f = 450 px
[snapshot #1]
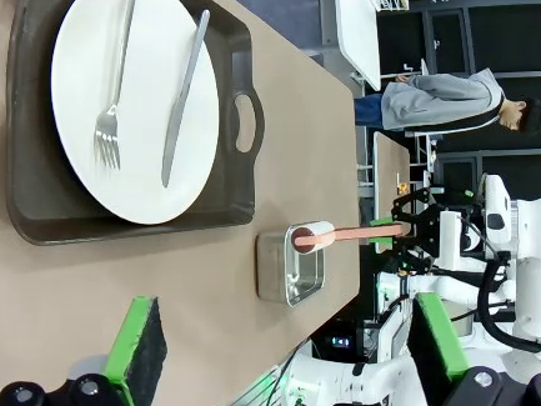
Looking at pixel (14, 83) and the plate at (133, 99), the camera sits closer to pixel (14, 83).
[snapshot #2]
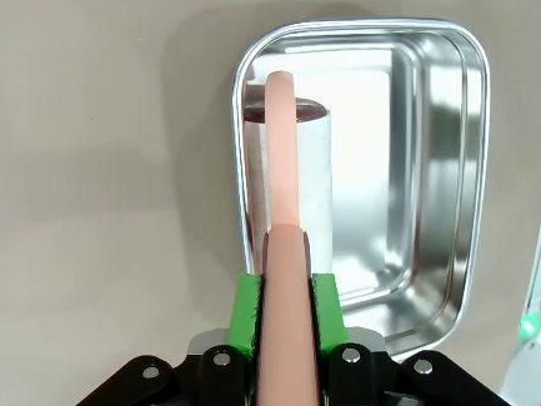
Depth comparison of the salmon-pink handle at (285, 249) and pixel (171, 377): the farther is the salmon-pink handle at (285, 249).
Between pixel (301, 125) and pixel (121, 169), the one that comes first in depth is pixel (301, 125).
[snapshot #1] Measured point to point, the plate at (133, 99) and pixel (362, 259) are 183.4cm apart.
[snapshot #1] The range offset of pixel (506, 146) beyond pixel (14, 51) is 356.7cm.
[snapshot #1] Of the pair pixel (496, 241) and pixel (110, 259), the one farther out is pixel (496, 241).
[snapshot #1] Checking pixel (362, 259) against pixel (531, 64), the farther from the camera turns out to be pixel (531, 64).
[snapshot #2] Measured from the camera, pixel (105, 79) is 21.2cm away.
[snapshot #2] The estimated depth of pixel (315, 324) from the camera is 12.8cm.
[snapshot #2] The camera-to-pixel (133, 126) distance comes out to 22.4cm.
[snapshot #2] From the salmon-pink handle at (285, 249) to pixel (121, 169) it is 12.2cm.
